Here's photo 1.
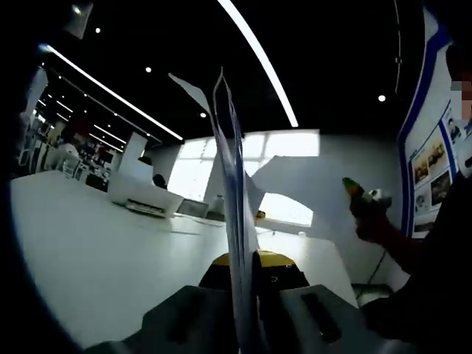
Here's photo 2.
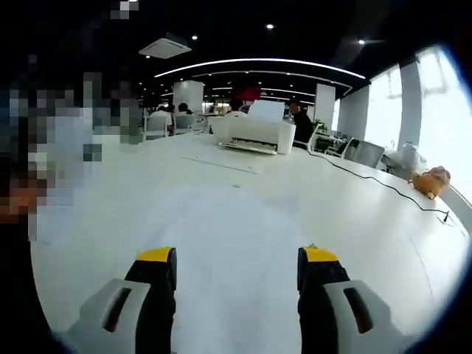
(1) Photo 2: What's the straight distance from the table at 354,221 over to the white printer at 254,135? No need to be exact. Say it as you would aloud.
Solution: two feet
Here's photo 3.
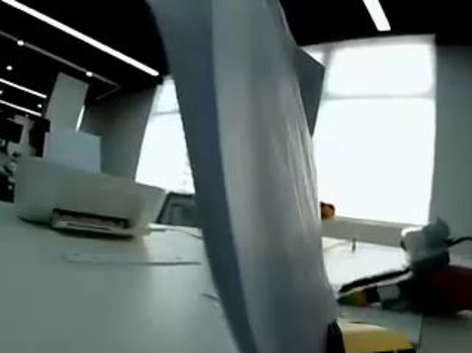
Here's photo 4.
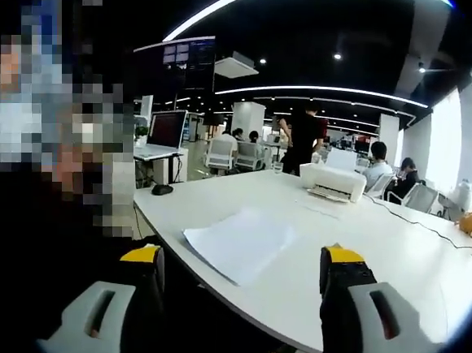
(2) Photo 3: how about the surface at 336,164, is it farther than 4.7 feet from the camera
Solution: yes
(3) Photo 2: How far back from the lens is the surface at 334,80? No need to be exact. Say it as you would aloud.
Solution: twelve feet
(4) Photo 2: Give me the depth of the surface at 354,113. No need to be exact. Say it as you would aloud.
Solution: twelve feet
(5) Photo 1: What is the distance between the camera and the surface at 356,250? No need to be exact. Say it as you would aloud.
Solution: six feet
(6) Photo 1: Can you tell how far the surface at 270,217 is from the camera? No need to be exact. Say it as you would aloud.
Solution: nine feet
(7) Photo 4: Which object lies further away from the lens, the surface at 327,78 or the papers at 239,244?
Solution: the surface at 327,78
